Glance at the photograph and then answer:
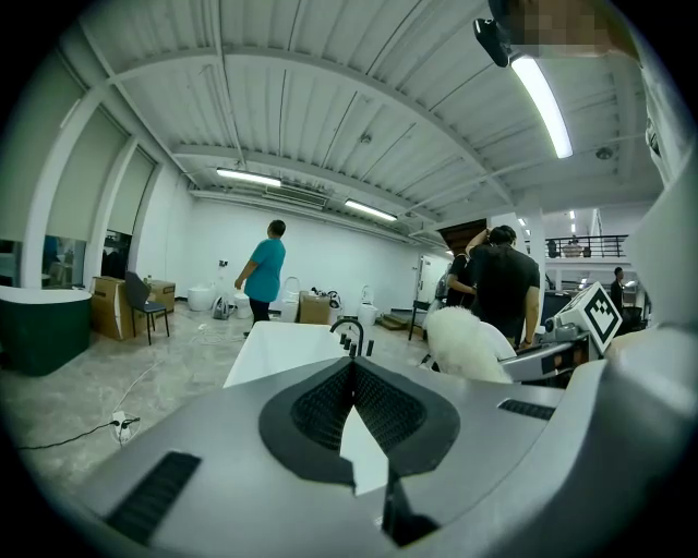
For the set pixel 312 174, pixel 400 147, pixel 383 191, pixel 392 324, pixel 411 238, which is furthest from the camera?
pixel 411 238

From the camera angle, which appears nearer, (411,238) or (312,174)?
(312,174)

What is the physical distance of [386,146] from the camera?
184.6 centimetres

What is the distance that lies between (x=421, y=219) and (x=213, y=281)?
533.0 centimetres

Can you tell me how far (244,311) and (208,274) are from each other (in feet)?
4.533

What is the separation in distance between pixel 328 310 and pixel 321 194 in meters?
2.421

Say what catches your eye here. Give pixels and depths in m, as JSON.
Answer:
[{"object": "teal shirt", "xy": [264, 273], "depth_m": 1.760}]

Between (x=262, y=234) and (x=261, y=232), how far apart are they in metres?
0.061

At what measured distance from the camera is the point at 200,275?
3057 mm

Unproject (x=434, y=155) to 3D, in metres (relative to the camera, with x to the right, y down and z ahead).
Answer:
(1.123, -1.643, 1.778)

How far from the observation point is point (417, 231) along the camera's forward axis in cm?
419.6

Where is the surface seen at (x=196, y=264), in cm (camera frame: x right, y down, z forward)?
(-358.2, -30.7, 301.8)

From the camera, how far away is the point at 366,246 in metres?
4.571

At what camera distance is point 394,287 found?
4.940 meters

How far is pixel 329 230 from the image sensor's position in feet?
13.672

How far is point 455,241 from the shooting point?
382.4cm

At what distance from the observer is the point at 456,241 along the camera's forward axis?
12.454 feet

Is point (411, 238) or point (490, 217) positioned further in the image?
point (411, 238)
